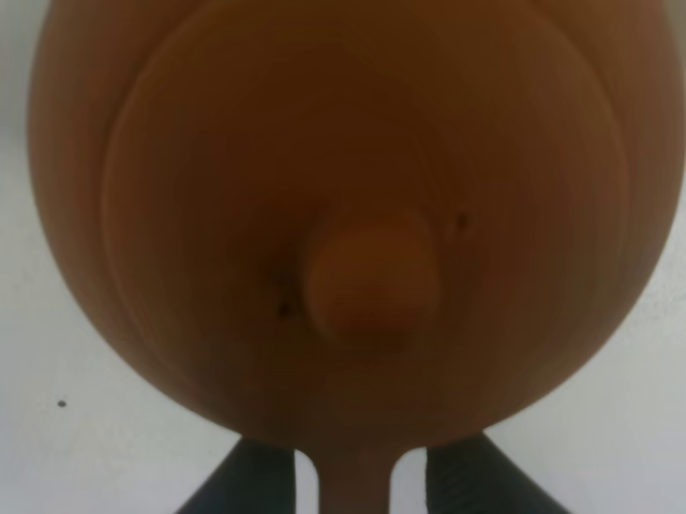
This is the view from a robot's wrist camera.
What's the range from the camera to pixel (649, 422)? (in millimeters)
168 millimeters
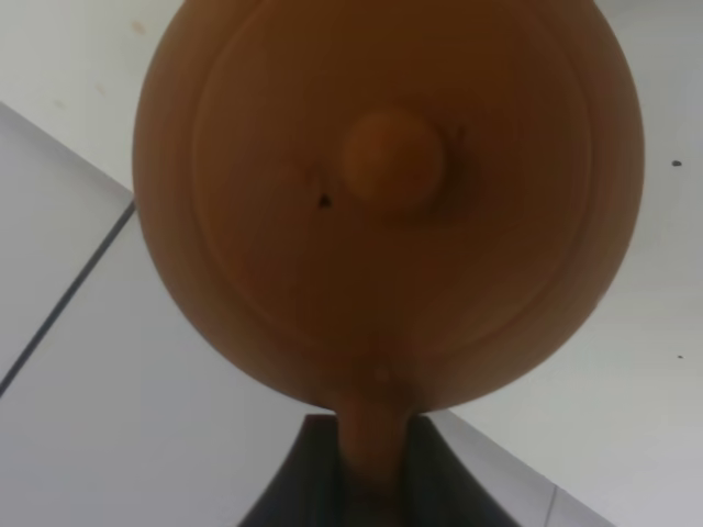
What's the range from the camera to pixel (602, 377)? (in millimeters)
334 millimeters
